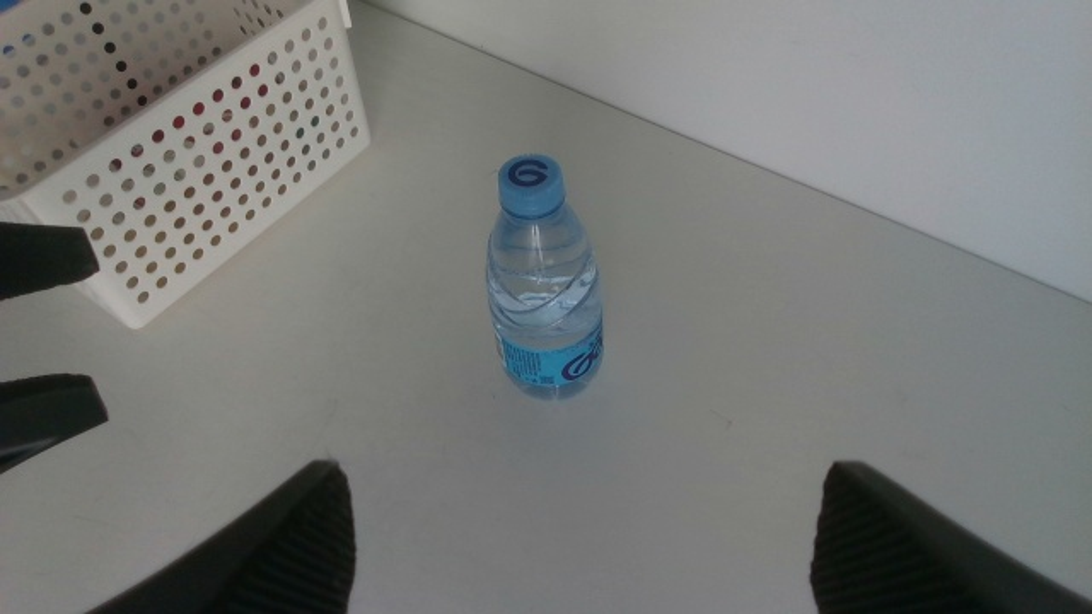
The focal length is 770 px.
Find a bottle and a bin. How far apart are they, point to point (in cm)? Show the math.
Bottle: at (548, 282), depth ≈ 40.7 cm
Bin: at (190, 154), depth ≈ 49.7 cm
Gap across the image ≈ 24.5 cm
Depth gap = 49.7 - 40.7 = 9.0 cm
Distance = √(gap across the image² + depth gap²) = √(24.5² + 9.0²) = 26.1 cm
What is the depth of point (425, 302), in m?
0.546
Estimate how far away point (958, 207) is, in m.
0.531
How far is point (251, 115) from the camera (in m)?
0.526
